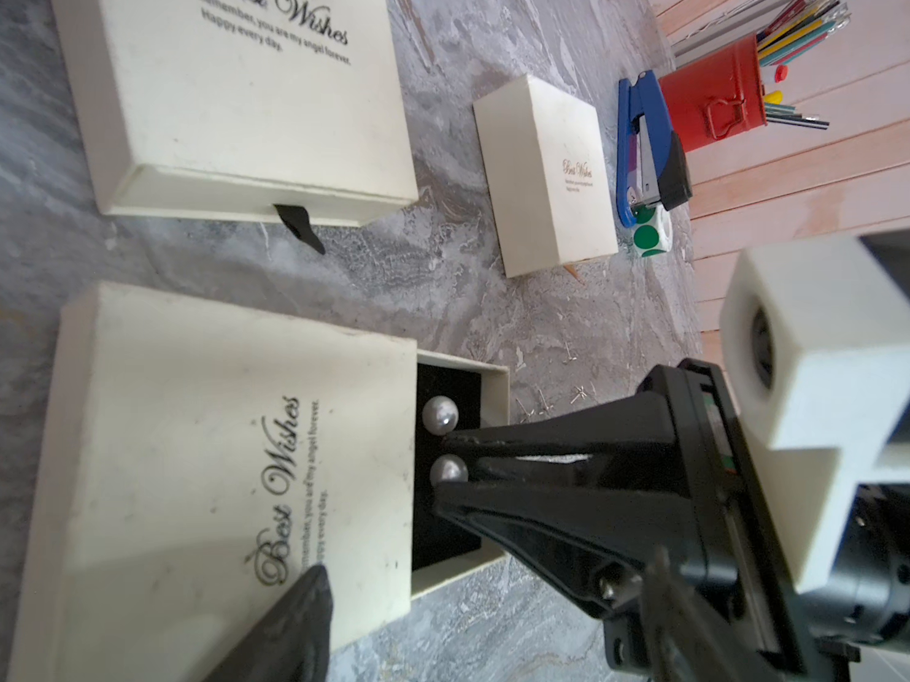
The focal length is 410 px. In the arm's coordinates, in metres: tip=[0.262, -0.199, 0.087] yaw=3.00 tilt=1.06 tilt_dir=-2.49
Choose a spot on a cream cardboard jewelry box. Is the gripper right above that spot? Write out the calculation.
Cream cardboard jewelry box: at (194, 475)
Where the gripper would land: (390, 550)
Offset right in the picture ≈ -0.051 m
Offset up in the picture ≈ 0.022 m
Picture right, in the arm's axes = (cos(yaw), sin(yaw)) = (cos(3.00), sin(3.00)) = (-0.990, 0.141)
Picture up, in the arm's axes = (-sin(yaw), cos(yaw)) = (-0.141, -0.990)
Move = offset right × picture right + offset up × picture up = -0.051 × (-0.990, 0.141) + 0.022 × (-0.141, -0.990) = (0.047, -0.029) m
Goal = tip + move = (0.262, -0.199) + (0.047, -0.029) = (0.309, -0.228) m
Distance to move = √(0.047² + (-0.029)²) = 0.055 m
Lined up (within 0.02 m)? 0.055 ≥ 0.02, so no
